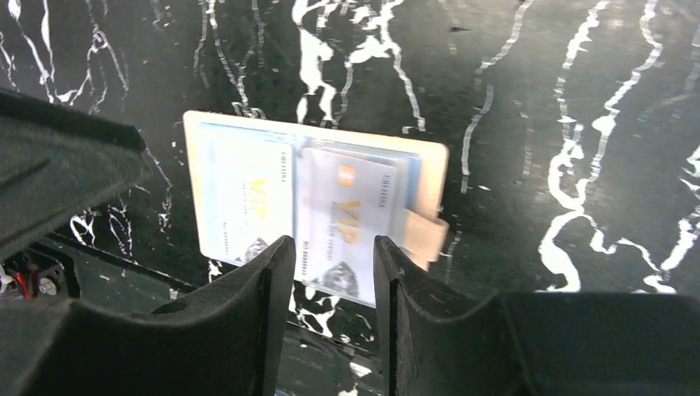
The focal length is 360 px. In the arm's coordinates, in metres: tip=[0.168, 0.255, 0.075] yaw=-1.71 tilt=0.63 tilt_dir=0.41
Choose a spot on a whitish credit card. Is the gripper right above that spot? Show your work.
Whitish credit card: at (346, 208)
Where the gripper would land: (366, 205)
Error right in the picture ≈ -0.013 m
Error up in the picture ≈ -0.004 m
Picture right, in the arm's axes = (cos(yaw), sin(yaw)) = (cos(-1.71), sin(-1.71)) = (-0.139, -0.990)
Picture up, in the arm's axes = (-sin(yaw), cos(yaw)) = (0.990, -0.139)
Move = error right × picture right + error up × picture up = -0.013 × (-0.139, -0.990) + (-0.004) × (0.990, -0.139) = (-0.002, 0.013) m
New position = tip + move = (0.168, 0.255) + (-0.002, 0.013) = (0.166, 0.268) m
Length of the move = √((-0.002)² + 0.013²) = 0.013 m
Lined up (within 0.02 m)? 0.013 < 0.02, so yes
